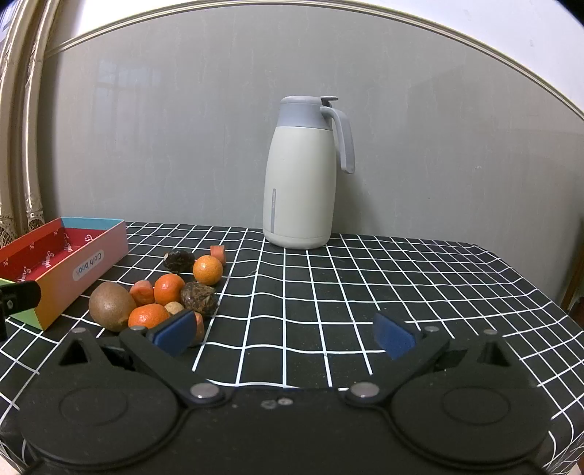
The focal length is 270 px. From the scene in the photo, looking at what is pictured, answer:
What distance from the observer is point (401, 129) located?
51.1cm

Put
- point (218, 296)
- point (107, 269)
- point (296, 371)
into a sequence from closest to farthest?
point (296, 371) < point (218, 296) < point (107, 269)

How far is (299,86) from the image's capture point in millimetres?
493

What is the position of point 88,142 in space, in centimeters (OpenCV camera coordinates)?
(-52.0, -27.3, 53.5)

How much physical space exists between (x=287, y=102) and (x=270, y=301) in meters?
0.318

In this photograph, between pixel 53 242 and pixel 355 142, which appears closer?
pixel 53 242

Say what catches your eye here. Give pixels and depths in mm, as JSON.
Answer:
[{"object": "brown kiwi", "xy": [112, 306], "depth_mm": 214}, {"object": "colourful open box", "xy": [86, 265], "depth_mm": 283}]

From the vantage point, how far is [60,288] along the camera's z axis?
9.02 inches

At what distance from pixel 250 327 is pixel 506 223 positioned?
2.378ft

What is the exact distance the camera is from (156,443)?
3.6 cm

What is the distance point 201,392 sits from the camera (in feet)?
0.177

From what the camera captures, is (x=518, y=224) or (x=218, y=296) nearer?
(x=218, y=296)

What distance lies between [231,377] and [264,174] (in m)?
0.443

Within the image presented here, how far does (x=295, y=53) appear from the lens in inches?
18.34

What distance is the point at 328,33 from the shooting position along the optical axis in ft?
1.457

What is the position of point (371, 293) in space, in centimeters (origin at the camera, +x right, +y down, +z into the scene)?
(11.3, 6.2, 34.3)

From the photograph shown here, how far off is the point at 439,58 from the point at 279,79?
15.10 inches

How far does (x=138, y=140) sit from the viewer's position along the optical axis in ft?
1.761
